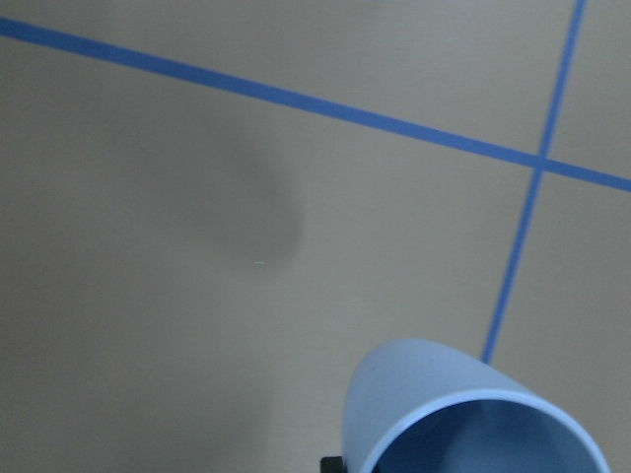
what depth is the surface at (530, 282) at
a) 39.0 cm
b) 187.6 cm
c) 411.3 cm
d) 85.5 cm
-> a) 39.0 cm
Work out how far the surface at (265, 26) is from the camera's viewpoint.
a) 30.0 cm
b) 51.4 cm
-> a) 30.0 cm
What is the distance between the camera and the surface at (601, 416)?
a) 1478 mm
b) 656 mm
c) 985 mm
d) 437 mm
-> d) 437 mm
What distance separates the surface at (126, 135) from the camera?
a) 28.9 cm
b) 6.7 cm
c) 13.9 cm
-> a) 28.9 cm
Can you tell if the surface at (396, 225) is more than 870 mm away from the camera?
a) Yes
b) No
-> b) No
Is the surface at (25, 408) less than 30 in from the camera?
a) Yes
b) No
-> a) Yes
